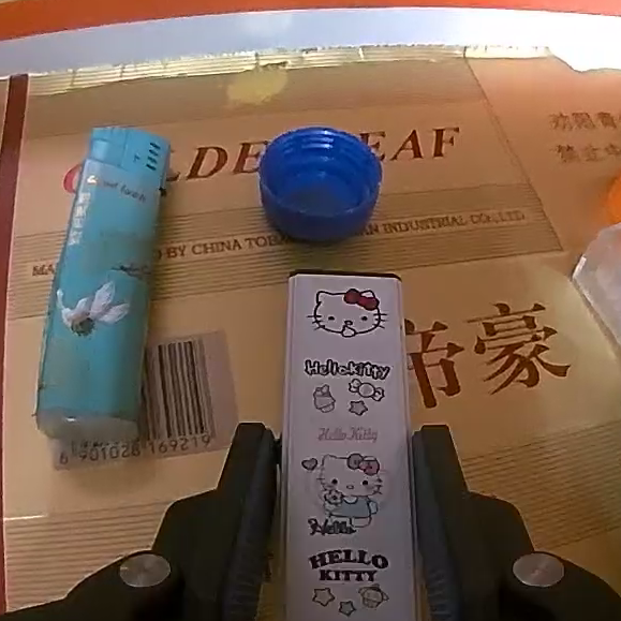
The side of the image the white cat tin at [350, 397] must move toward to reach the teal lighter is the left.
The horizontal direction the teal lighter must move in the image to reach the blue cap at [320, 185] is right.
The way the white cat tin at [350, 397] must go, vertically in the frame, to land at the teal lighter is up.
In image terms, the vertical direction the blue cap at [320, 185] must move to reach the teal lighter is down.
